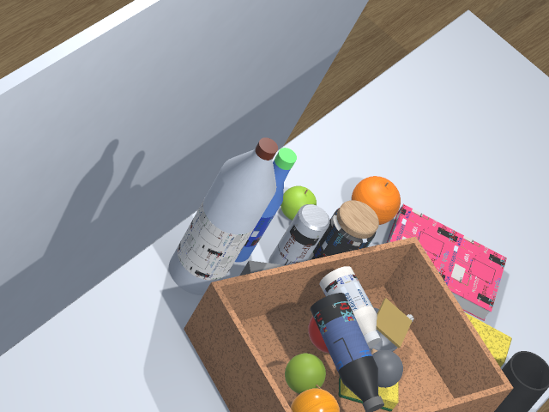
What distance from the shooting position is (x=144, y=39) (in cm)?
289.0

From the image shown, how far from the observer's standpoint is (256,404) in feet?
9.127

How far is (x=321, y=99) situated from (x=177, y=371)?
5.969 ft

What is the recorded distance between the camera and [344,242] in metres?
2.993

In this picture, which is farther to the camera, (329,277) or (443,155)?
(443,155)

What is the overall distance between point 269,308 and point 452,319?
0.948 feet

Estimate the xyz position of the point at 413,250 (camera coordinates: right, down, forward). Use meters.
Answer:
(0.223, 0.071, 3.049)

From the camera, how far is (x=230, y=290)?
9.368ft

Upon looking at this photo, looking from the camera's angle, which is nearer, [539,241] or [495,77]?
[539,241]

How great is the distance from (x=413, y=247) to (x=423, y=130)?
42.2cm

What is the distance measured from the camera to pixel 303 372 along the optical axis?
2833 millimetres

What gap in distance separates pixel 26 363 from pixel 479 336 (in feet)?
2.333

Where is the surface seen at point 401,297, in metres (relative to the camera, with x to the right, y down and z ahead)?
(0.206, 0.148, 3.095)

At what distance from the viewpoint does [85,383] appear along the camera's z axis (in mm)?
2772

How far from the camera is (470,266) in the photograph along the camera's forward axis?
3.200 m

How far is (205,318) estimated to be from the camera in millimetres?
2855

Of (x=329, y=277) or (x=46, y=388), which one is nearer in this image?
(x=46, y=388)
